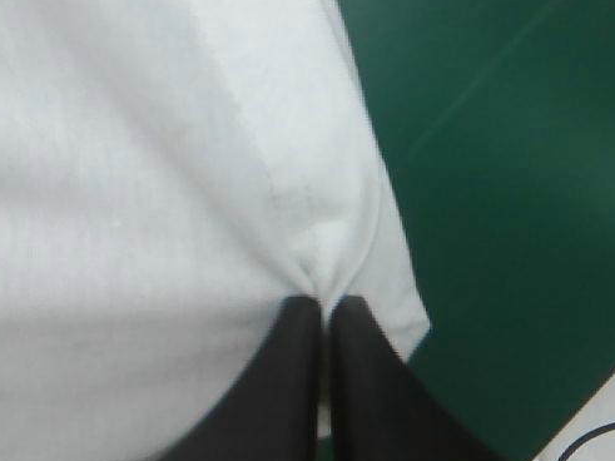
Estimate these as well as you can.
**depth from camera for the T-shirt at pixel (117, 158)
A. 6 centimeters B. 11 centimeters**
B

**Estimate the distance between the camera and the surface at (376, 288).
A. 7 centimeters B. 13 centimeters C. 25 centimeters**
B

**Let me check the distance from the T-shirt at pixel (117, 158) to the surface at (98, 337).
A. 6 centimeters B. 3 centimeters**
B

**Could you estimate how far the surface at (154, 373) is from the camera?
A. 24 centimeters B. 4 centimeters C. 7 centimeters D. 13 centimeters**
D

